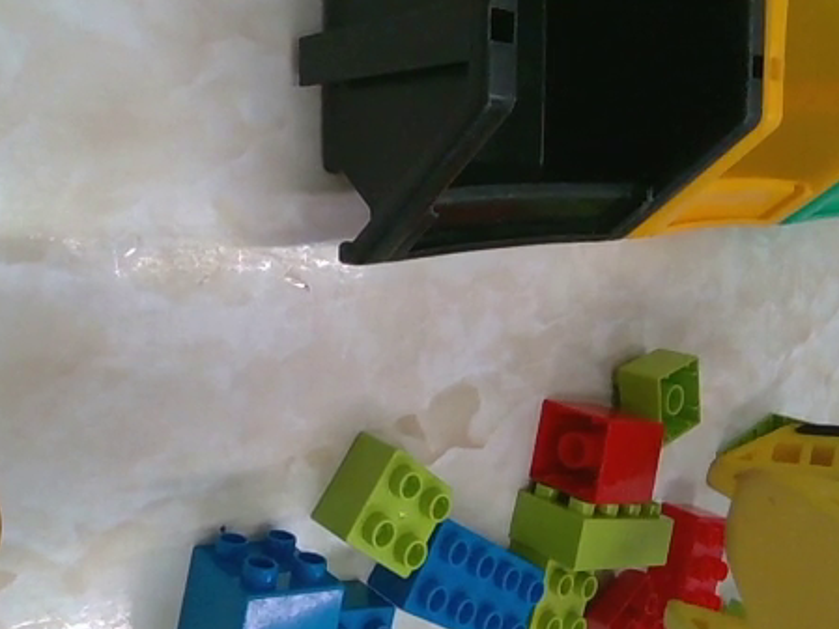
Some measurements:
Input: What depth does the camera see the longer blue lego at x=262, y=601 at?
Output: around 18.4 cm
Input: What depth does the camera see the square lime-green brick at x=382, y=503 at?
Output: around 22.2 cm
Input: Jaw opening for the square lime-green brick at x=382, y=503?
Output: around 3.7 cm
